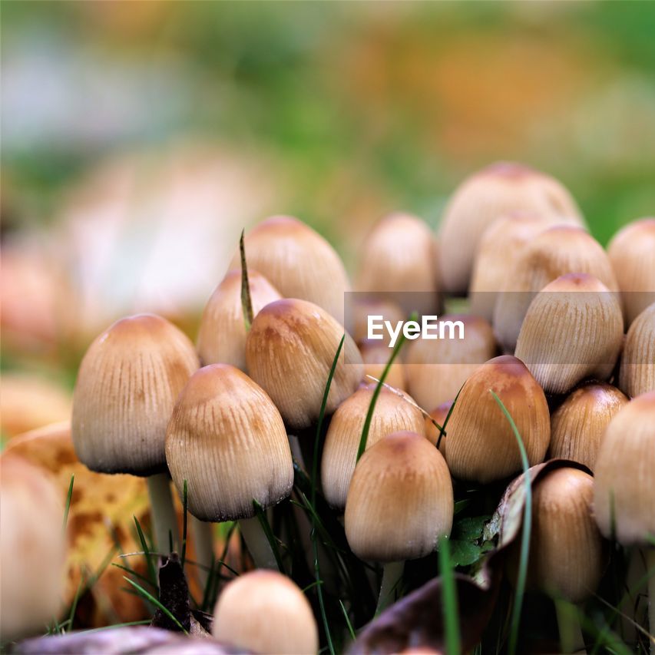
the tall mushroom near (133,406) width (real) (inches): 0.7
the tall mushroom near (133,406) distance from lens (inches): 10.6
